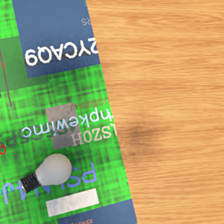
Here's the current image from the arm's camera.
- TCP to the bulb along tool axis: 172 mm.
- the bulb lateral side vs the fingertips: Left.
